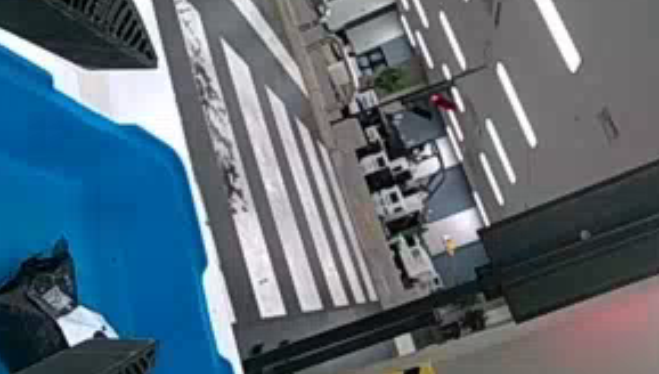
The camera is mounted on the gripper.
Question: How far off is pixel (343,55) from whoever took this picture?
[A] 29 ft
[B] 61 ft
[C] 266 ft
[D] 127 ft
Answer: [A]

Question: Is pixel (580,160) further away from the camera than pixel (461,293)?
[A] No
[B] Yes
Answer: [B]

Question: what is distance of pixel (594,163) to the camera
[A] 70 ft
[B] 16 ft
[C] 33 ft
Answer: [B]

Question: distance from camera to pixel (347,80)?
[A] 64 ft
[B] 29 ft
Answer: [B]

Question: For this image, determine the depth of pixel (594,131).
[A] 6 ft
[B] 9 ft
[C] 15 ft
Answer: [C]

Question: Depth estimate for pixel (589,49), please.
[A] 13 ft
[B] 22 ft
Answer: [A]

